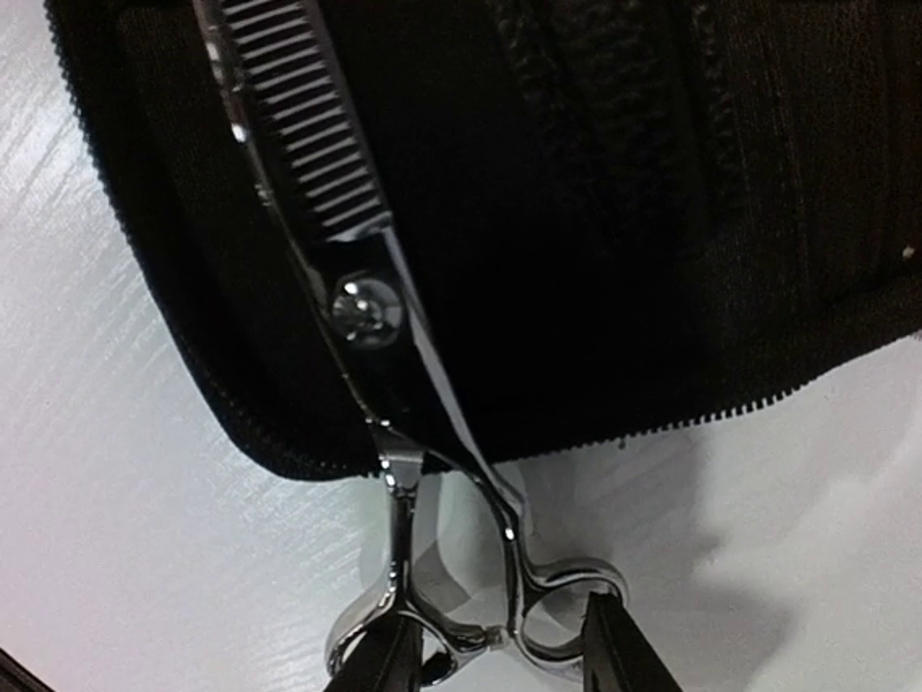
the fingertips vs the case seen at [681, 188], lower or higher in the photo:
lower
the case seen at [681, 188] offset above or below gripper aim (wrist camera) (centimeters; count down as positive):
-7.5
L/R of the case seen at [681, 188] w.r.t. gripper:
right
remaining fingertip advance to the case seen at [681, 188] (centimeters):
0.9
